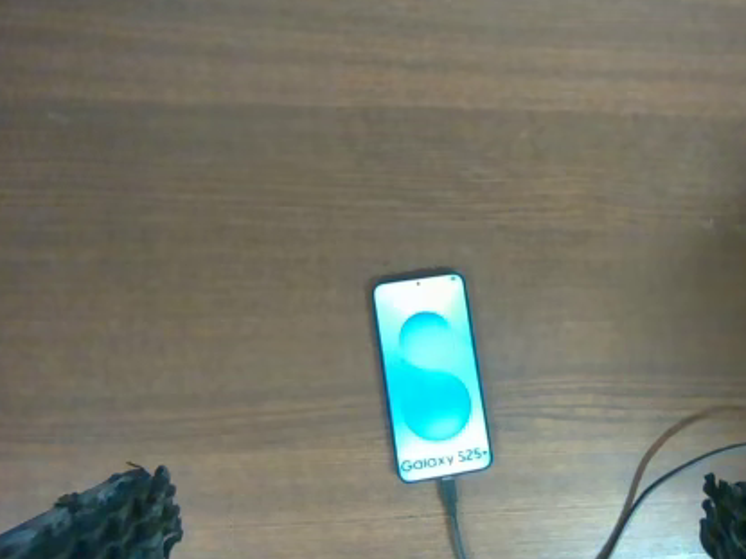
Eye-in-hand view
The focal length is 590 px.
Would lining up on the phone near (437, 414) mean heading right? nope
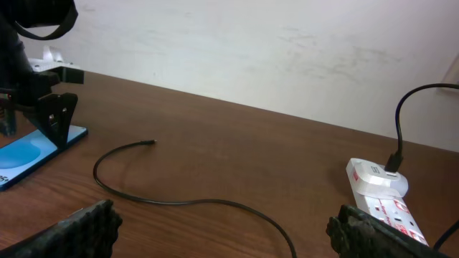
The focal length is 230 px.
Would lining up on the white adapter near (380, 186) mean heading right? yep
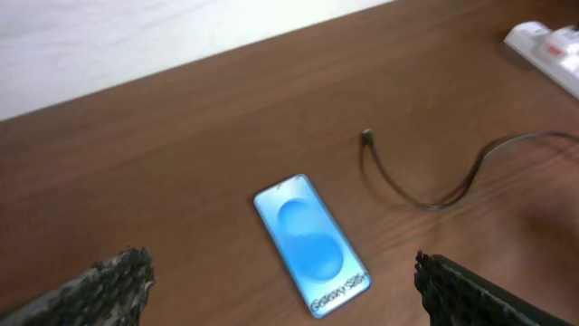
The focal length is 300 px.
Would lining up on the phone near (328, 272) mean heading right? yep
